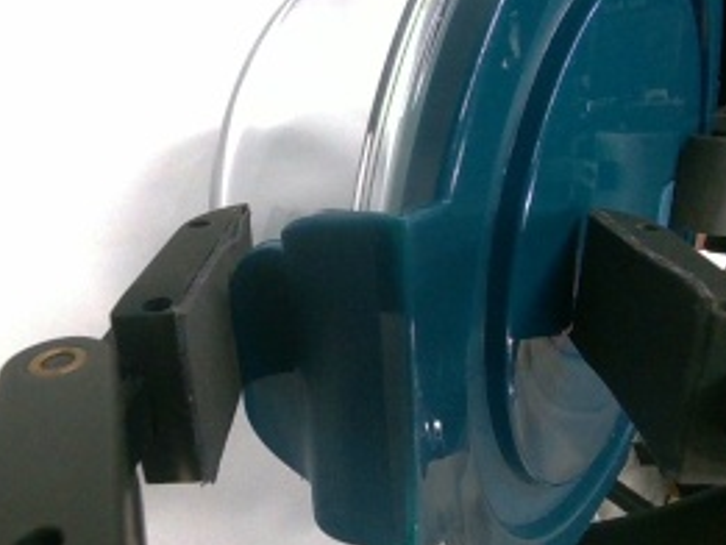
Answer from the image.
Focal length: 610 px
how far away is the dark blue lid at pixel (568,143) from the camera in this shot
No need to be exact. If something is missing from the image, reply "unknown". around 4 in
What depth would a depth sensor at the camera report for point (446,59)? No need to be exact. around 3 in
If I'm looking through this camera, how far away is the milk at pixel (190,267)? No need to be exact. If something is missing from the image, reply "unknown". unknown
